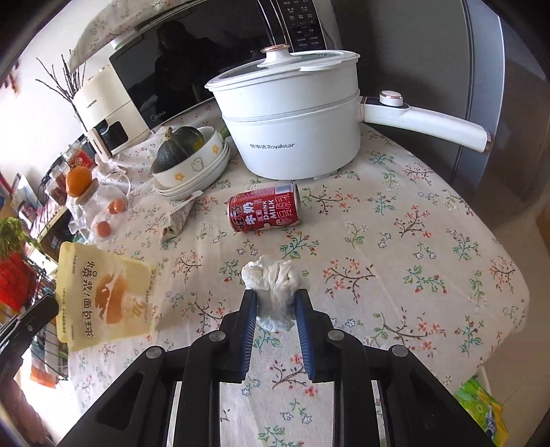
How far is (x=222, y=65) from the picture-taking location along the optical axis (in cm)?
31.9

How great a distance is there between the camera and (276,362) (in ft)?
0.59

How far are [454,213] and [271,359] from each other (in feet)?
0.96

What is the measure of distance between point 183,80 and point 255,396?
1.793ft

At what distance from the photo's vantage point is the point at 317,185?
0.30 m

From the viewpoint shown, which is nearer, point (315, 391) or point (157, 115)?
point (315, 391)

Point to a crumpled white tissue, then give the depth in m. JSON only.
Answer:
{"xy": [273, 284], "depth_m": 0.112}

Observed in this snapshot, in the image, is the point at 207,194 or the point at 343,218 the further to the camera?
the point at 207,194

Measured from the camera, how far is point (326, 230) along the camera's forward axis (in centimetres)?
25.2

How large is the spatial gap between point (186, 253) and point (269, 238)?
12.9cm

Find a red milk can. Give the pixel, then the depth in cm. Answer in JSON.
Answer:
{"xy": [265, 208], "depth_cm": 24.0}

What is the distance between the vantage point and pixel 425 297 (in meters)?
0.17

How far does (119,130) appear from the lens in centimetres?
41.4

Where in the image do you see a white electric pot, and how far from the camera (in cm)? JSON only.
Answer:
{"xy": [292, 127], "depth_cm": 23.0}

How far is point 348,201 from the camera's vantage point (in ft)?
0.89

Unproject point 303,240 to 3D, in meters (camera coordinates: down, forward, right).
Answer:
(-0.002, 0.253, 0.032)

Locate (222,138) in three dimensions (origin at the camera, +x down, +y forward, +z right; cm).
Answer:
(-20.0, 36.5, -10.4)

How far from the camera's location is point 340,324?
0.19m

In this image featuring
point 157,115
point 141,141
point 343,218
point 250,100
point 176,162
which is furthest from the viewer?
point 141,141

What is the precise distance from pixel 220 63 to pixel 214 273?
418 millimetres
